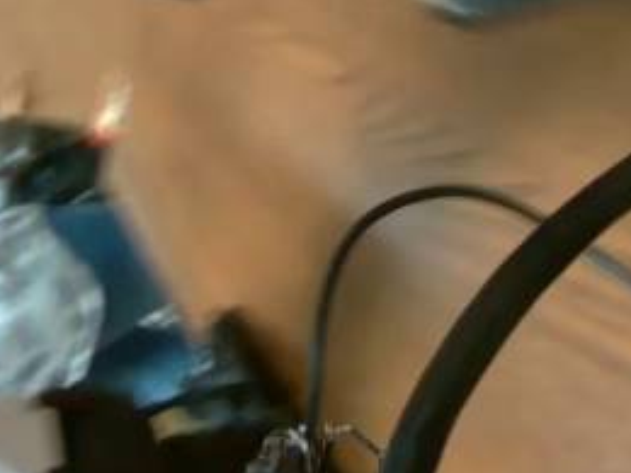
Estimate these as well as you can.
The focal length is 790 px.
- more distant: the spot at [442, 98] or the spot at [3, 107]: The spot at [3, 107]
- farther item, the spot at [506, 372] vs the spot at [365, 391]: The spot at [365, 391]
- the spot at [433, 64] distance to camera: 0.418 m
- depth to the spot at [280, 425]: 0.486 m
